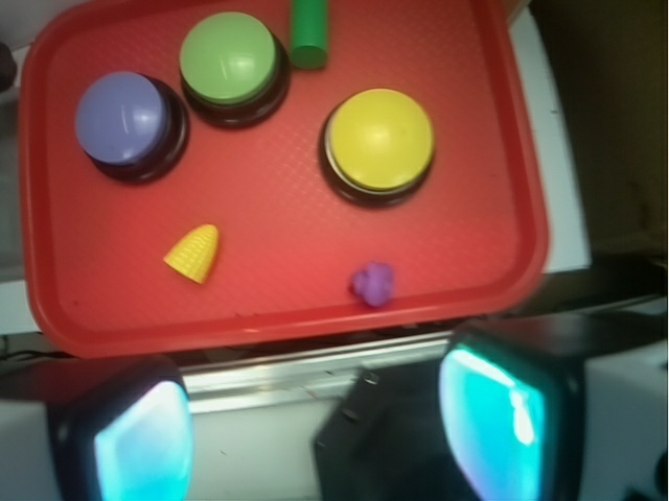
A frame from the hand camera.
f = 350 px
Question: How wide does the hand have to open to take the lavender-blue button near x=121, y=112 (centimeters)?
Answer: 6.9 cm

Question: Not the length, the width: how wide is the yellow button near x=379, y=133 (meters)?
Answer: 0.072 m

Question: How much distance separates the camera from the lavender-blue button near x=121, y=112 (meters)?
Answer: 0.239 m

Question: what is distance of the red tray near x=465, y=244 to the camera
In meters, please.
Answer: 0.260 m

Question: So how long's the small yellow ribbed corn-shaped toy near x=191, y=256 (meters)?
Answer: 0.040 m

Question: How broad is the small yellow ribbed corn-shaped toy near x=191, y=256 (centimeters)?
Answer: 2.7 cm

